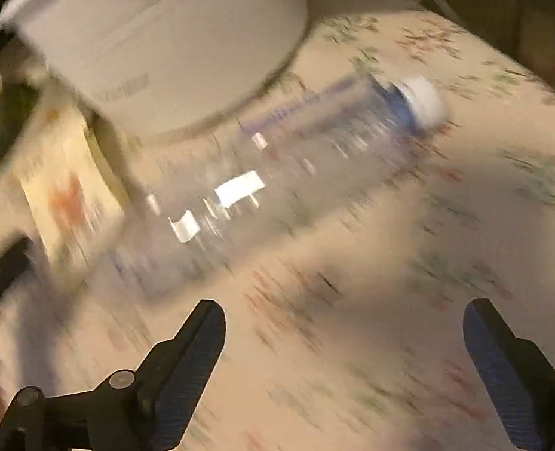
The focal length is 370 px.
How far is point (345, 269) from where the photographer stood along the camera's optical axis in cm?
19.9

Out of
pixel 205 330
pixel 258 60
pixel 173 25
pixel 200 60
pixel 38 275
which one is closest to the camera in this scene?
pixel 205 330

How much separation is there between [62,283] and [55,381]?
89 millimetres

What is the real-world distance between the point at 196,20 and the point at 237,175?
10.9 centimetres

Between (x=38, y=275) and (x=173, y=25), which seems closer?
(x=173, y=25)

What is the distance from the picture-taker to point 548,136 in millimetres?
174

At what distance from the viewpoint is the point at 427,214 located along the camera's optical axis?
0.19 m

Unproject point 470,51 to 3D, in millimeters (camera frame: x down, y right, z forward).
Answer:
(-127, 135, 218)

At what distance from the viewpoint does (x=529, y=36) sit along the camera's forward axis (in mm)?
297

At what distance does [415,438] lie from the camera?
0.15 meters

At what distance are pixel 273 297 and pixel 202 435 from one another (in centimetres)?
9.8

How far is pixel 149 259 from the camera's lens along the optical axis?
26.0cm

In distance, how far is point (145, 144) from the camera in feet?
1.03

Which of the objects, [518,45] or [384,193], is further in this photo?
[518,45]

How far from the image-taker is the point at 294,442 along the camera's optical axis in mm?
172

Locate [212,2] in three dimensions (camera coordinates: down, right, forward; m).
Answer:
(-0.137, -0.047, 0.198)

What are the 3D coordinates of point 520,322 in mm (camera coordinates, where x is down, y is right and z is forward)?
(50, 117, 148)

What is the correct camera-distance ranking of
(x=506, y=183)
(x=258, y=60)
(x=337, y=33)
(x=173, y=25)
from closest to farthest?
(x=506, y=183) → (x=173, y=25) → (x=258, y=60) → (x=337, y=33)

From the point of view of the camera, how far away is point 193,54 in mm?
222

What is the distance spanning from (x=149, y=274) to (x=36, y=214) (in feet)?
0.49

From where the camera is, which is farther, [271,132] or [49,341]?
[49,341]

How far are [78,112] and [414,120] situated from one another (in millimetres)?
312

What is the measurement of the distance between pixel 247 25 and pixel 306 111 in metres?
0.09
